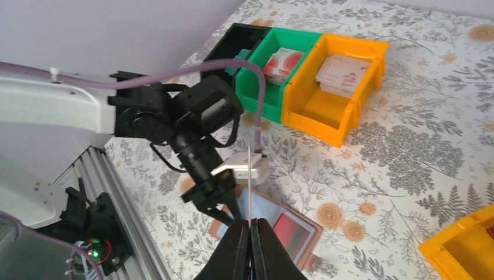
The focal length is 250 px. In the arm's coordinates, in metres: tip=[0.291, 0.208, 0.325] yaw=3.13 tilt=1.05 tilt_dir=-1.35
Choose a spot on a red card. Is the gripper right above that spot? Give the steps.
Red card: at (292, 231)
Going straight down, the gripper lands: below the picture
Error right in the picture ≈ -0.062 m
Error up in the picture ≈ 0.069 m
Picture right, in the arm's axes = (cos(yaw), sin(yaw)) = (cos(3.13), sin(3.13)) = (-1.000, 0.012)
Picture up, in the arm's axes = (-sin(yaw), cos(yaw)) = (-0.012, -1.000)
Move = error right * picture right + error up * picture up = -0.062 * (-1.000, 0.012) + 0.069 * (-0.012, -1.000) = (0.061, -0.070) m
Goal = tip + move = (0.291, 0.208) + (0.061, -0.070) = (0.352, 0.138) m
Length of the move = sqrt(0.061^2 + (-0.070)^2) = 0.093 m
Lined up (within 0.02 m)? 0.093 >= 0.02, so no
